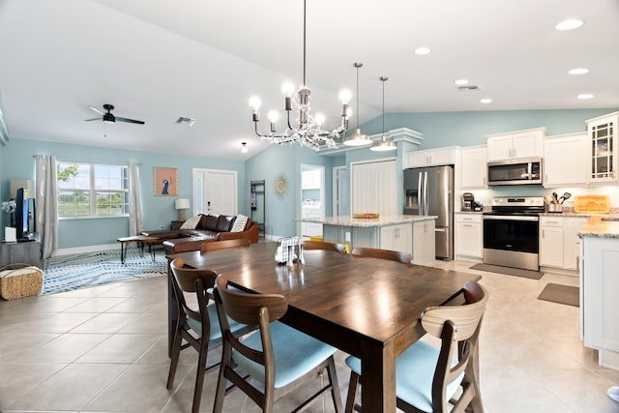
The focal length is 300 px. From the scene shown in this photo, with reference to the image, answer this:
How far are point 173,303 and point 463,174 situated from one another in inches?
206

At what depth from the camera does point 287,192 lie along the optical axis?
26.2ft

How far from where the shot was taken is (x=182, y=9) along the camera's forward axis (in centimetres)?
296

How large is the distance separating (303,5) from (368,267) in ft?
7.68

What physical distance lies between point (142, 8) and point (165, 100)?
2239mm

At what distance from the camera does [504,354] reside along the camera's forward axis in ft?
7.41

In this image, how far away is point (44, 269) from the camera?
4984 millimetres

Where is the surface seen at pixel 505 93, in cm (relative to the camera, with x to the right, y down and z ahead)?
(277, -160, 423)

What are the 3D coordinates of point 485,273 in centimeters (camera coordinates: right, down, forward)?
(270, 103, 460)

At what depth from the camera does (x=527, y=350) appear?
7.57 feet

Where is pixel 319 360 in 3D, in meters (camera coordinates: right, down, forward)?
(0.05, 0.72, 1.39)

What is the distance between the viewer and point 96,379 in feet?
6.52

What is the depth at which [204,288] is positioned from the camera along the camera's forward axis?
149cm

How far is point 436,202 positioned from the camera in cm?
553

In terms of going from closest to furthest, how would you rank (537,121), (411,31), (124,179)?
(411,31) → (537,121) → (124,179)

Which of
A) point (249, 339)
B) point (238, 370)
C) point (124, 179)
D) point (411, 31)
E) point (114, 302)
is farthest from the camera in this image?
point (124, 179)

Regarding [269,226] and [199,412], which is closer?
[199,412]

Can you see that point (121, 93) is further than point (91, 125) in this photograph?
No

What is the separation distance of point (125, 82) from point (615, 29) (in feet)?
18.3

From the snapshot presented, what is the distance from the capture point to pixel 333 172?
28.7 feet

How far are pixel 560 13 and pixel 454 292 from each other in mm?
2391

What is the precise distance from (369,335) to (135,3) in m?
3.71

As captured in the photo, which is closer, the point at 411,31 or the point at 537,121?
the point at 411,31
